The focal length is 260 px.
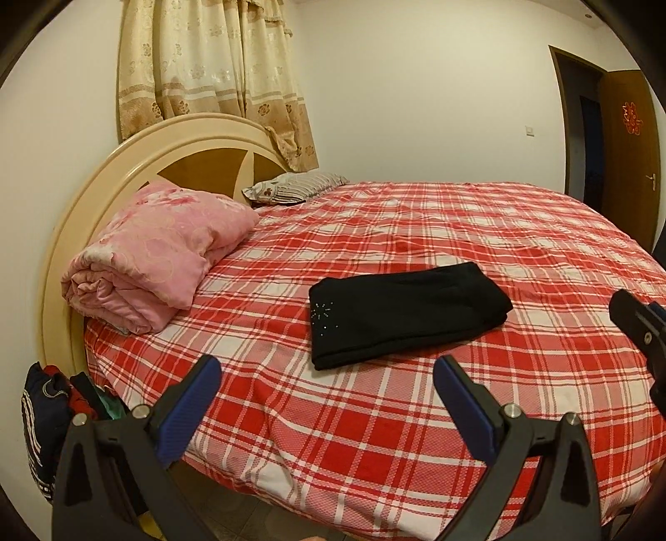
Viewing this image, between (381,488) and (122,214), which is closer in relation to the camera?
(381,488)

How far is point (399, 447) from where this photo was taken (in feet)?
0.701

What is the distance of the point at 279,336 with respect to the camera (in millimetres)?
381

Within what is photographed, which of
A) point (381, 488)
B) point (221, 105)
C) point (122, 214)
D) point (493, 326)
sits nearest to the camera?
point (381, 488)

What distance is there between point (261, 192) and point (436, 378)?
1289 millimetres

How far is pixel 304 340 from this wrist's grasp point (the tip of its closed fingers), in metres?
0.242

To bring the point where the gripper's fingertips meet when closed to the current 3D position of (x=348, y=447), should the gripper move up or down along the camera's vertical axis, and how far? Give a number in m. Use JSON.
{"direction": "down", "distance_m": 0.137}

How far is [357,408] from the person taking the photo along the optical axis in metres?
0.262

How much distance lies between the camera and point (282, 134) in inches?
56.64

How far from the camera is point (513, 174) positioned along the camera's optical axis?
1.685 metres

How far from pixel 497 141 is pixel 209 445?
2.602m

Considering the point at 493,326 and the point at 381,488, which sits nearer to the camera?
the point at 381,488

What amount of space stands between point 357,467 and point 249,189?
51.48 inches

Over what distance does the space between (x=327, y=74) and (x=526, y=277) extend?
84.15 inches

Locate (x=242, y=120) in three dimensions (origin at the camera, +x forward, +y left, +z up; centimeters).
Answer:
(110.2, 44.4, 86.9)

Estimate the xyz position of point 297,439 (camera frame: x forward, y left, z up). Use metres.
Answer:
(0.243, 0.031, -0.172)

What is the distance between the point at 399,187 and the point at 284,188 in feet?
2.017

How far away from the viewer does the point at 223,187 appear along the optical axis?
3.578ft

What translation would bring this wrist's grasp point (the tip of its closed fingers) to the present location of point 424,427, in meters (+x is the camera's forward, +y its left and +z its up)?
(0.093, -0.105, -0.117)

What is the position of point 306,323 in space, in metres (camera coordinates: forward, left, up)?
(0.397, 0.029, -0.063)

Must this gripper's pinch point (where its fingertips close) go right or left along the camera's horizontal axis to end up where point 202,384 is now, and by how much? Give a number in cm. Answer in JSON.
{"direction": "left", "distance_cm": 5.1}

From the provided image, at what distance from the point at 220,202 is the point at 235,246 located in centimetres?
14.9

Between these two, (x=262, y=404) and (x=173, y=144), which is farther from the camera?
(x=173, y=144)

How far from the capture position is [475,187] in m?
1.180

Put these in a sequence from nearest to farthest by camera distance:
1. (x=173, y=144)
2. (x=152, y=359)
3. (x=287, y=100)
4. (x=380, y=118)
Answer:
(x=152, y=359) → (x=173, y=144) → (x=287, y=100) → (x=380, y=118)

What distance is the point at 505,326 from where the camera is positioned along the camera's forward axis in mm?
312

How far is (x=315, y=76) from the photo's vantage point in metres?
1.602
